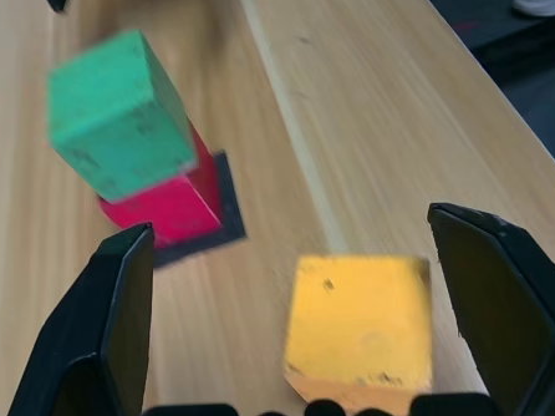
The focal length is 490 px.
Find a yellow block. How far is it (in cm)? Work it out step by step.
Pixel: (359, 348)
Opposite edges: (288, 334), (431, 338)
Apparent span = sqrt((431 - 288)**2 + (338 - 334)**2) = 143 px
Actual span ~ 3.9 cm
Distance = focal length * actual span / apparent span = 490 * 3.9 / 143 = 13.4 cm
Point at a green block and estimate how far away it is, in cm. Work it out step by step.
Pixel: (117, 123)
Opposite edges: (82, 55), (149, 186)
Apparent span = sqrt((149 - 82)**2 + (186 - 55)**2) = 147 px
Actual span ~ 5.4 cm
Distance = focal length * actual span / apparent span = 490 * 5.4 / 147 = 18.0 cm
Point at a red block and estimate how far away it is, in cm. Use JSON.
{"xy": [181, 207], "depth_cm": 20.4}
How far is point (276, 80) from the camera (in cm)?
26.1
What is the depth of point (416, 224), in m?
0.192
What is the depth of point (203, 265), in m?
0.213
